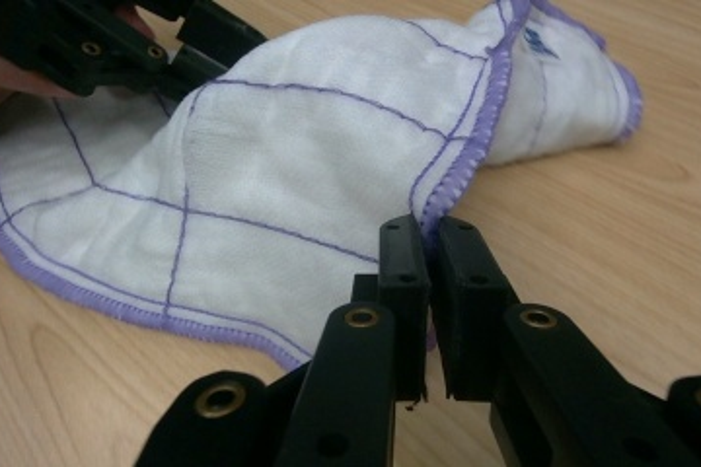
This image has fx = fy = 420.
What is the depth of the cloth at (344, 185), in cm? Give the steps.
Real size ~ 27.1 cm
Edge pixels: (15, 267), (638, 112)
Size in the image = sqrt((638 - 15)**2 + (267 - 112)**2) = 642 px
Depth = focal length * real size / size in the image = 420 * 27.1 / 642 = 17.7 cm
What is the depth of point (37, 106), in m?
0.21
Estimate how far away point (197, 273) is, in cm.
15.2
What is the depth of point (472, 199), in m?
0.18
